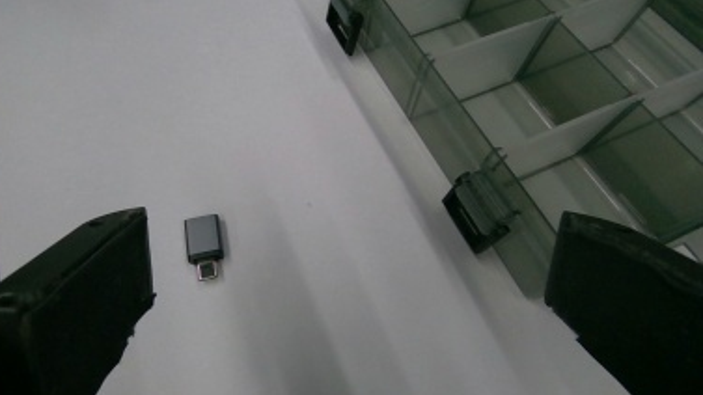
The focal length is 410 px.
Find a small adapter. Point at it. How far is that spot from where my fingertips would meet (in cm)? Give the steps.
Where the fingertips would meet: pixel (339, 213), depth ≈ 11.2 cm
Small adapter: pixel (202, 228), depth ≈ 16.9 cm
Forward = object depth - fingertip depth = 16.9 - 11.2 = 5.7 cm
Right of the fingertips ≈ -5.2 cm
Down from the fingertips ≈ 1.0 cm
Straight-line distance = √(forward² + right² + down²) = √(5.7² + (-5.2)² + 1.0²) = 7.8 cm
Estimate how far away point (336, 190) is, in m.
0.184
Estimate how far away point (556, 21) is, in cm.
17.2
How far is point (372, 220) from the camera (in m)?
0.177
